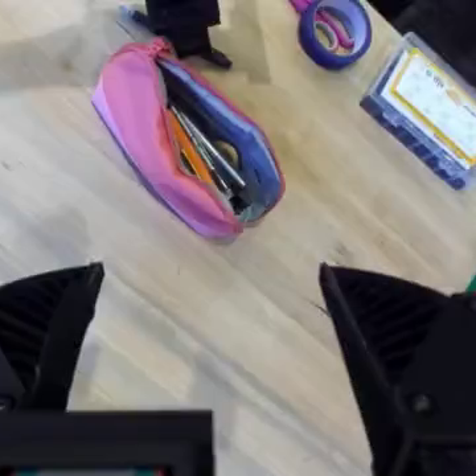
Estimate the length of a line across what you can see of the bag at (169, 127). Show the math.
Actual size ~ 22.5 cm
Edges: (104, 67), (263, 214)
Size in the image = sqrt((263 - 104)**2 + (214 - 67)**2) = 217 px
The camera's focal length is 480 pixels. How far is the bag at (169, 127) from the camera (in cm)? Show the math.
Depth = focal length * actual size / size in the image = 480 * 22.5 / 217 = 49.8 cm
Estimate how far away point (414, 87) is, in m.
0.642
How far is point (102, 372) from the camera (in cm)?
46.6
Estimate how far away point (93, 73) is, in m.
0.531
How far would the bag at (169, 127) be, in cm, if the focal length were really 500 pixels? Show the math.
Depth = focal length * actual size / size in the image = 500 * 22.5 / 217 = 51.8 cm
